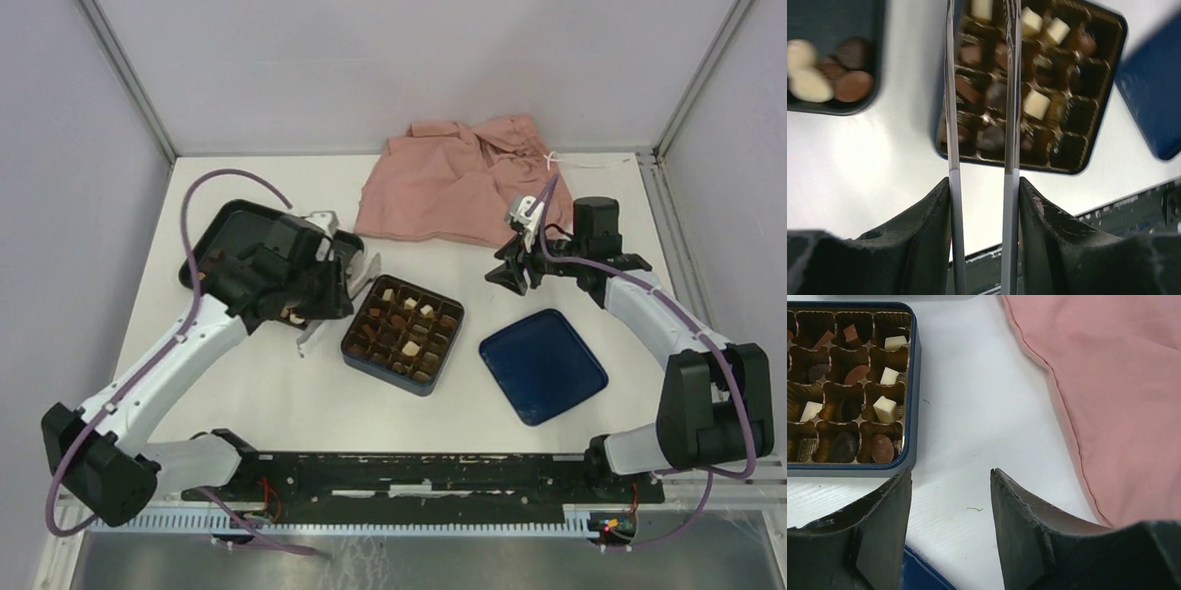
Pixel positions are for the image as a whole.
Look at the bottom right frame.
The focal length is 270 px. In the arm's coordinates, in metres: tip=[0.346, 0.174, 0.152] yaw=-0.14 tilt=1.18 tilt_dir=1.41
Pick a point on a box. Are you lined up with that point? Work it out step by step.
Box: at (912, 388)
Where the gripper would land if lowered vertically: (947, 497)
Gap right in the image ~ -0.037 m
Gap up in the image ~ 0.102 m
Image right, in the arm's axes = (cos(yaw), sin(yaw)) = (cos(-0.14), sin(-0.14)) = (0.990, -0.140)
Image up, in the arm's axes = (-sin(yaw), cos(yaw)) = (0.140, 0.990)
Move = gap right * image right + gap up * image up = -0.037 * (0.990, -0.140) + 0.102 * (0.140, 0.990) = (-0.022, 0.106) m
New position = tip + move = (0.346, 0.174) + (-0.022, 0.106) = (0.324, 0.280) m
Length of the move = sqrt((-0.022)**2 + 0.106**2) = 0.108 m
Lined up (within 0.02 m)? 0.108 >= 0.02, so no
